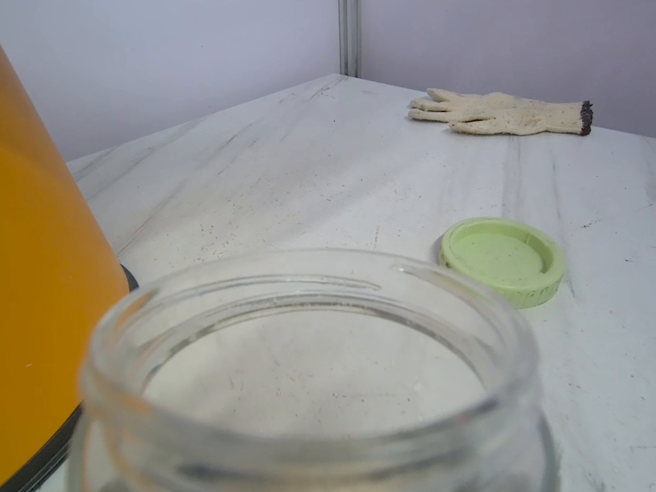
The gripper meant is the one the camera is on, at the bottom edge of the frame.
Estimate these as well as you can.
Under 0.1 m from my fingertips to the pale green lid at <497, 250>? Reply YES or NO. NO.
